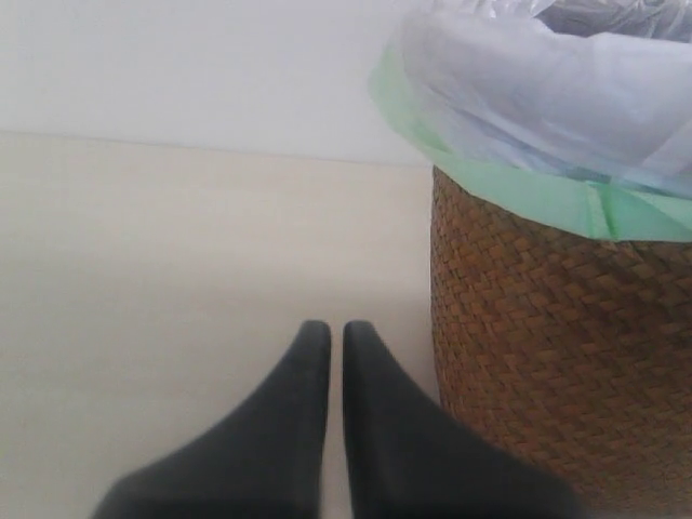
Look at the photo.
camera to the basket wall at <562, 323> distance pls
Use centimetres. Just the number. 21
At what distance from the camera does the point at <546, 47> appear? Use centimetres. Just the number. 17
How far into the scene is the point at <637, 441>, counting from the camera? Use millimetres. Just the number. 230
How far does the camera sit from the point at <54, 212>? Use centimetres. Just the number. 52
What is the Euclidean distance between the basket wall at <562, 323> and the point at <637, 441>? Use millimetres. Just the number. 68
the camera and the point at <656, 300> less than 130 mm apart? No
